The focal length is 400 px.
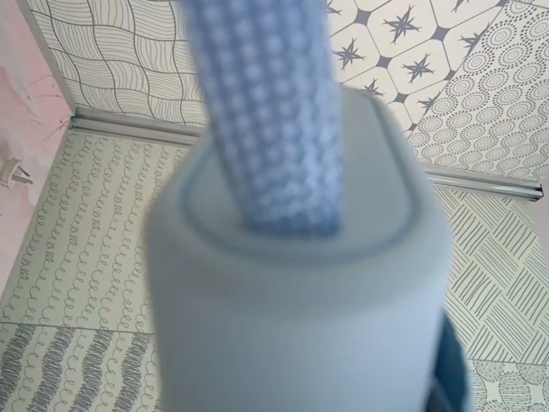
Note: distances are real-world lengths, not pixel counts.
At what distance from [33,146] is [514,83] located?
2.382 feet

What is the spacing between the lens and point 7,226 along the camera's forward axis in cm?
57.9

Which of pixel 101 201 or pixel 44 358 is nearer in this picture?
pixel 44 358

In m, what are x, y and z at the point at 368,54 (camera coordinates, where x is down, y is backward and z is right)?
(-0.211, -0.579, 0.142)

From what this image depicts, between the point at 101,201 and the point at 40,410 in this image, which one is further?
the point at 101,201

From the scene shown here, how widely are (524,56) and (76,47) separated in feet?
2.183

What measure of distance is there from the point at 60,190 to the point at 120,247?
0.149 meters

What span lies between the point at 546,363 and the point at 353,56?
61.7 centimetres

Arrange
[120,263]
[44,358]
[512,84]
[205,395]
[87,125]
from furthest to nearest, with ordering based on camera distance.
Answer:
[87,125]
[120,263]
[44,358]
[512,84]
[205,395]

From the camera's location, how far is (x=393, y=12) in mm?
509

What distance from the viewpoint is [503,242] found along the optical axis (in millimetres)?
796

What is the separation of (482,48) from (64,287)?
28.49 inches

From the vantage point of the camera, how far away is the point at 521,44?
1.716 feet

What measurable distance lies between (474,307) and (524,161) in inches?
11.51

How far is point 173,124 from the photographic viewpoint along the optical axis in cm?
78.7

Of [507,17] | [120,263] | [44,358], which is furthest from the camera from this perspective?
[120,263]

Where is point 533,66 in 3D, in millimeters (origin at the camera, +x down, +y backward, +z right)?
(-194, -554, 385)

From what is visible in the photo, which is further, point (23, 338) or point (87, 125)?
point (87, 125)

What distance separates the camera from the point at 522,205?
84.0 cm

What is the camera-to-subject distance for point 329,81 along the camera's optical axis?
59 mm

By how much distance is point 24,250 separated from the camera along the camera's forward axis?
70.4 centimetres

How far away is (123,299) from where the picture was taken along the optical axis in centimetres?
68.8

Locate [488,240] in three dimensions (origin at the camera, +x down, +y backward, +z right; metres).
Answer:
(0.065, -0.796, 0.439)
